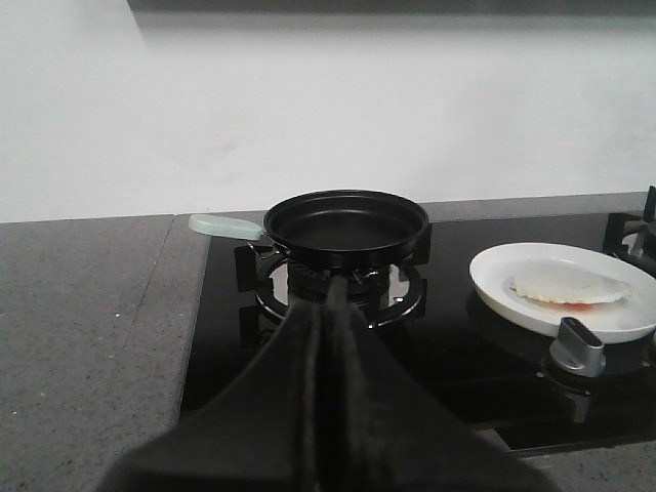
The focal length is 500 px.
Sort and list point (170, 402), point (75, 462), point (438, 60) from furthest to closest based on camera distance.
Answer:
point (438, 60) → point (170, 402) → point (75, 462)

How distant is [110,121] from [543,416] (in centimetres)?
64.1

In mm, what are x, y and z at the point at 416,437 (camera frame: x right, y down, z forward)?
(11, 26, 61)

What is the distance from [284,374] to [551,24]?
0.812m

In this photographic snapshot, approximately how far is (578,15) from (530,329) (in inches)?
20.66

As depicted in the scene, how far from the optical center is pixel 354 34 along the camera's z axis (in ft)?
2.337

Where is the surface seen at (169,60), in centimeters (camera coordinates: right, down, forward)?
(-21.7, -22.1, 69.0)

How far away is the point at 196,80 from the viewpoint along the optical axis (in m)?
0.705

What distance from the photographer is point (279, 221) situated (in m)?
0.539

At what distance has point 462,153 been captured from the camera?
0.809 metres

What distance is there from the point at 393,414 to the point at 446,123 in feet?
2.500

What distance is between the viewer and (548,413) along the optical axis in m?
0.373

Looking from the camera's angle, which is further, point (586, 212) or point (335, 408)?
point (586, 212)

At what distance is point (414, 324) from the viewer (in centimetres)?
48.4

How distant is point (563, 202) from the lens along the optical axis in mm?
833

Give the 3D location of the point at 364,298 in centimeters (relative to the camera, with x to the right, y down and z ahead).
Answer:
(3.5, 7.4, 49.1)

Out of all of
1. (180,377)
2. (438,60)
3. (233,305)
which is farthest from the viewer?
(438,60)

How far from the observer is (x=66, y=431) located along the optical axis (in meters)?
0.361

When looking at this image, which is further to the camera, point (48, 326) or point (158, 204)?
point (158, 204)

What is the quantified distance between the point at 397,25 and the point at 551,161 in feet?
1.145

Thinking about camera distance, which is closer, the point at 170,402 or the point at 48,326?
the point at 170,402

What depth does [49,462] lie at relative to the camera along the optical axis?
33.5 centimetres

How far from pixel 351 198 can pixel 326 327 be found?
0.485 m
